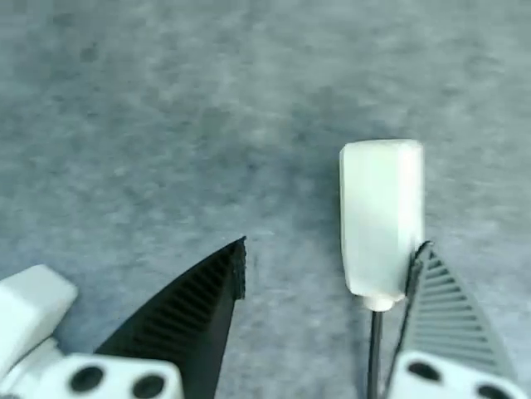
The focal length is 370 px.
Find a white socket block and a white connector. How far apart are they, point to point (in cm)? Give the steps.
White socket block: at (37, 297), depth ≈ 13.4 cm
White connector: at (380, 170), depth ≈ 11.8 cm
Difference across the image ≈ 12.5 cm
Depth difference = 13.4 − 11.8 = 1.6 cm
Distance = √(difference across the image² + depth difference²) = √(12.5² + 1.6²) = 12.6 cm
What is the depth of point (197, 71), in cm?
13.6
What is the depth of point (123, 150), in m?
0.141
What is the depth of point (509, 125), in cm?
13.1
